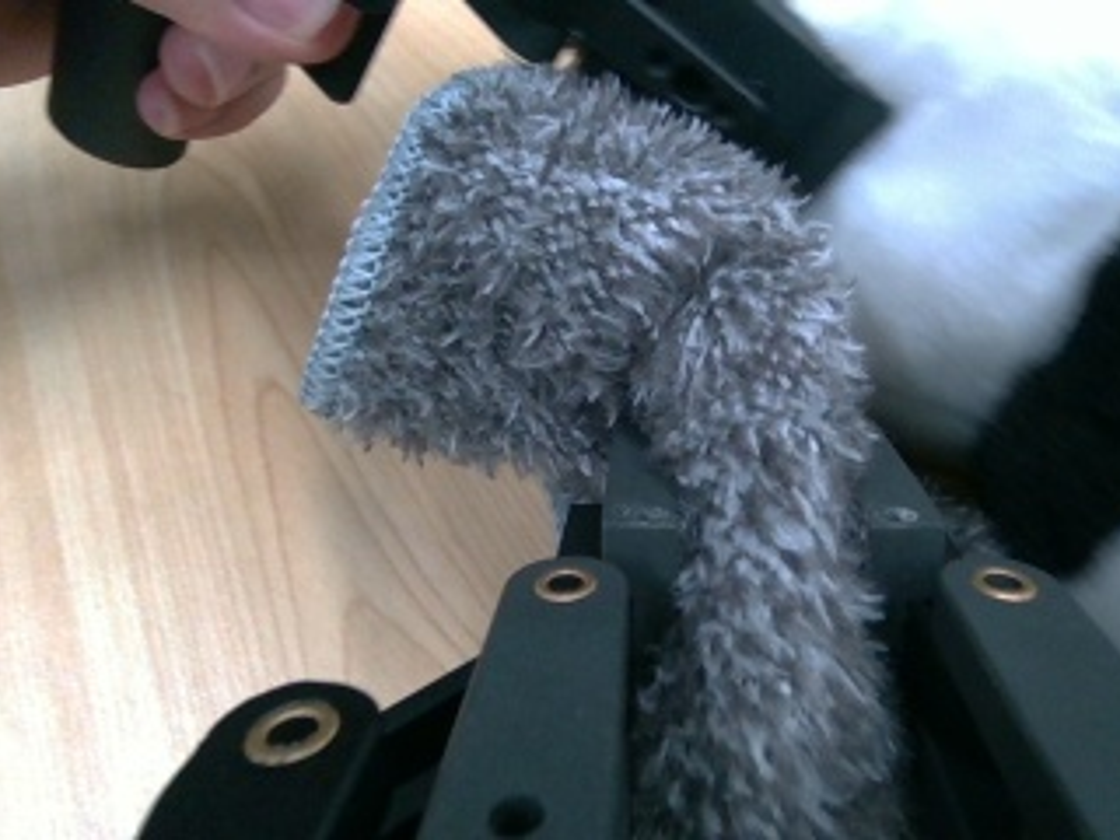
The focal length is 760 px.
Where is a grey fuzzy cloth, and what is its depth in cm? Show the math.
Position in the image: (589, 281)
Edge pixels: (413, 117), (897, 751)
Size in pixels = √((897 − 413)² + (751 − 117)²) = 798 px
True size ≈ 9.4 cm
Distance from the camera = focal length × true size ÷ size in pixels = 760 × 9.4 ÷ 798 = 9.0 cm
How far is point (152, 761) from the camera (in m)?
0.130
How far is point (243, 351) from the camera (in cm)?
17.4
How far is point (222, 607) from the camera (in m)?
0.144
